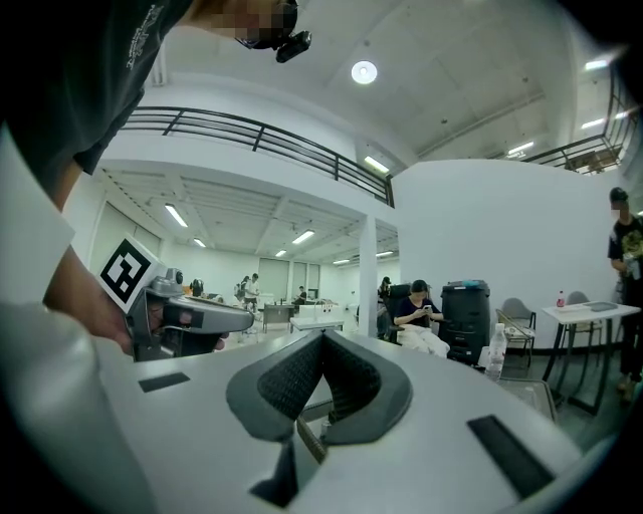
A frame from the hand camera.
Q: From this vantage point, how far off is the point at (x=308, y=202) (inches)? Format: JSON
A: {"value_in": 94.3}
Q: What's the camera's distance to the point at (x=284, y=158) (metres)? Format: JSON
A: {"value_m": 2.345}
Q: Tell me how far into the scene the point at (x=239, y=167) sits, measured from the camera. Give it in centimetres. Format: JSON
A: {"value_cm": 175.3}
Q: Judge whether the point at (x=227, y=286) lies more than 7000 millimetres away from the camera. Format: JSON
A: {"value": false}
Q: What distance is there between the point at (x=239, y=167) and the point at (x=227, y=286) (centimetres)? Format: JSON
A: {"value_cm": 495.0}
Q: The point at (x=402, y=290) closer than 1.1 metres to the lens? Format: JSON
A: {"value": false}
